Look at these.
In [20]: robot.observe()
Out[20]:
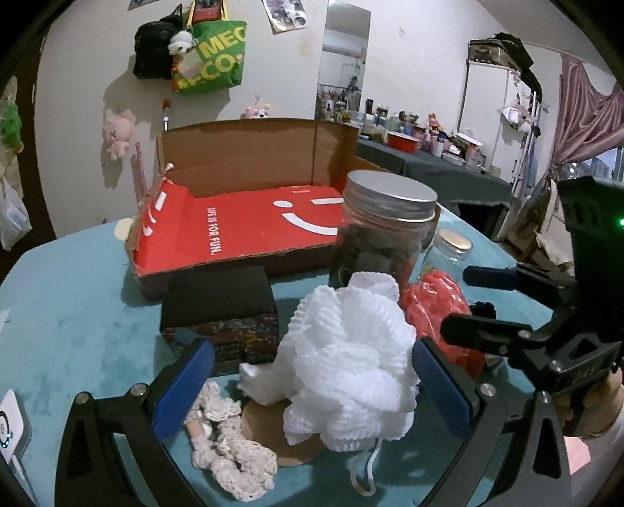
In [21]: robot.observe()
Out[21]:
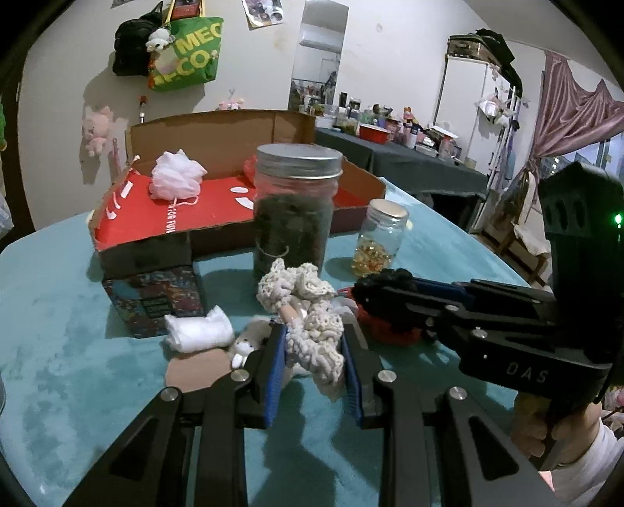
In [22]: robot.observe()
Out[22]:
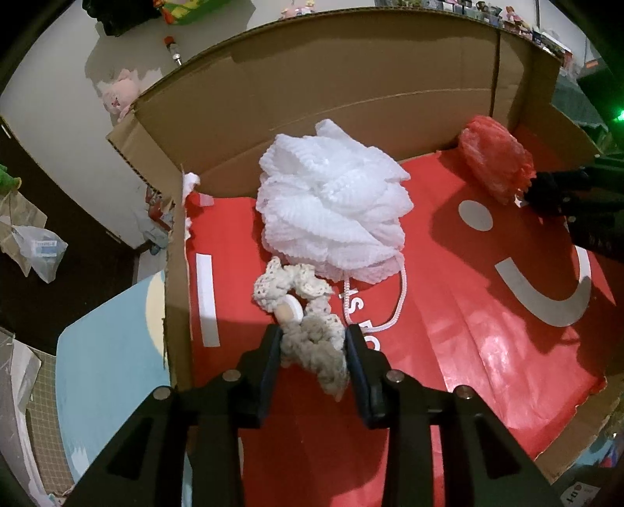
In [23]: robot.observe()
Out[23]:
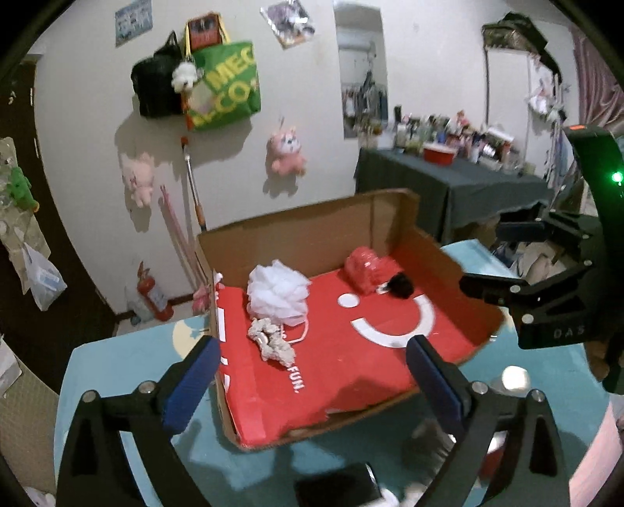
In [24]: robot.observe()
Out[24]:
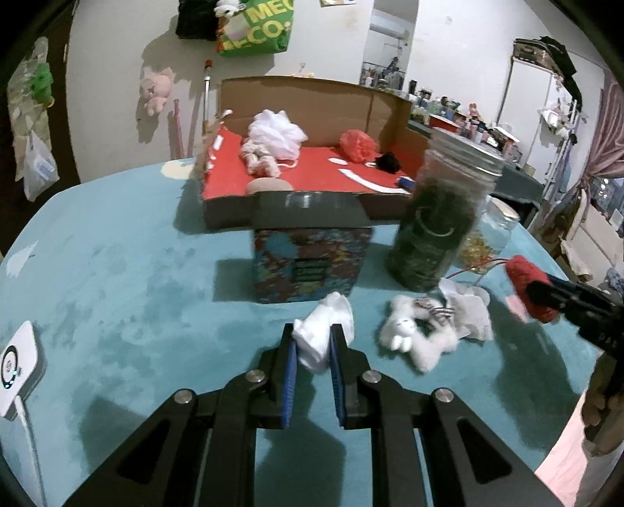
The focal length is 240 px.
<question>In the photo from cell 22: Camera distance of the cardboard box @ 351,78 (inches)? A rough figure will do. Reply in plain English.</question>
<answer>The depth is 5in.</answer>
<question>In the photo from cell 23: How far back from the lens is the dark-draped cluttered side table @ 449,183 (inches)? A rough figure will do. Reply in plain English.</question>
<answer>28in.</answer>
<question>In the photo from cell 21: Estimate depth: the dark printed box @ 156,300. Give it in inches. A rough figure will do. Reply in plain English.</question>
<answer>Its depth is about 5in.</answer>
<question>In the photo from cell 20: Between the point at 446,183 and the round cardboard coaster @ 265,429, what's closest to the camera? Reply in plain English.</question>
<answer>The round cardboard coaster @ 265,429 is closest.</answer>
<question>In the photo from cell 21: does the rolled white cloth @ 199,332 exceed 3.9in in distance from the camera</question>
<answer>Yes.</answer>
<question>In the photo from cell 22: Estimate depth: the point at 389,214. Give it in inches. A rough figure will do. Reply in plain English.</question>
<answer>About 5in.</answer>
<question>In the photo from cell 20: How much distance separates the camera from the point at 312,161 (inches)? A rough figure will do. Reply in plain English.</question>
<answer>Its depth is about 17in.</answer>
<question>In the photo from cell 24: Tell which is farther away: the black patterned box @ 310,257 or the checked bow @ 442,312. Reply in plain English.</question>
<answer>I'd go with the checked bow.</answer>
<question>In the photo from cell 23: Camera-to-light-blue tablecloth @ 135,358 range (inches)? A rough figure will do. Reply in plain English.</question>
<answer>Close to 12in.</answer>
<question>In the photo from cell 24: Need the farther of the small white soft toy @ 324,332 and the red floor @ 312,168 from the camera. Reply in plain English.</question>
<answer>Looks like the red floor.</answer>
